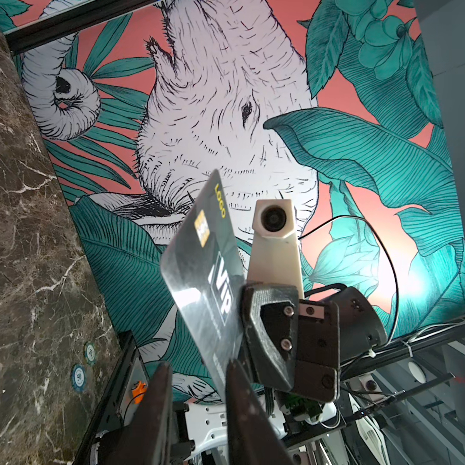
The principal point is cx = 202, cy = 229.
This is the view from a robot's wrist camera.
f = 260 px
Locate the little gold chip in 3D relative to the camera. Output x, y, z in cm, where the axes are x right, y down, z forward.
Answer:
[0.2, 0.3, 9.5]
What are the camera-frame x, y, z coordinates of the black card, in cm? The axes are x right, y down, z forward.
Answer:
[0.4, 1.9, 9.9]
